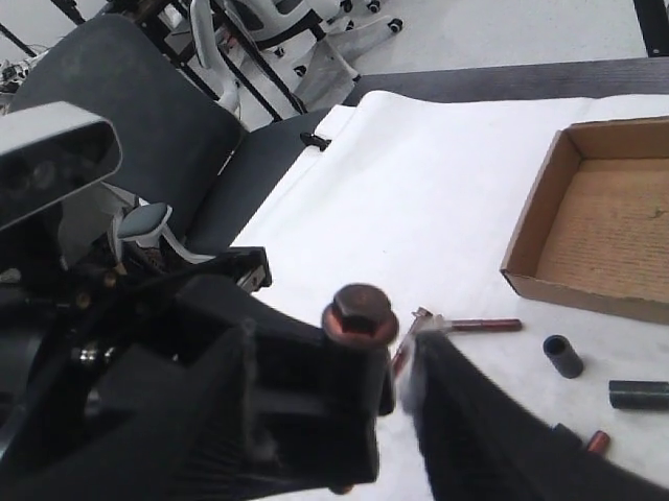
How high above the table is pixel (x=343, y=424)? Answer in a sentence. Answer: Its height is 26 cm.
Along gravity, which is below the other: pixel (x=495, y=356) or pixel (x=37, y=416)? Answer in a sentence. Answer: It's pixel (x=495, y=356).
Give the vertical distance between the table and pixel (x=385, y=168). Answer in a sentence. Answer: It's 0 cm up.
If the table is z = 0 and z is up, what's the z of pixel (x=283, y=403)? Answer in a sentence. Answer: Its height is 27 cm.
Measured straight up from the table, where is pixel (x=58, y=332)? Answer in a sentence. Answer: Its height is 31 cm.
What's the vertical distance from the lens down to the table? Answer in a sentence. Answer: The camera is at 37 cm.
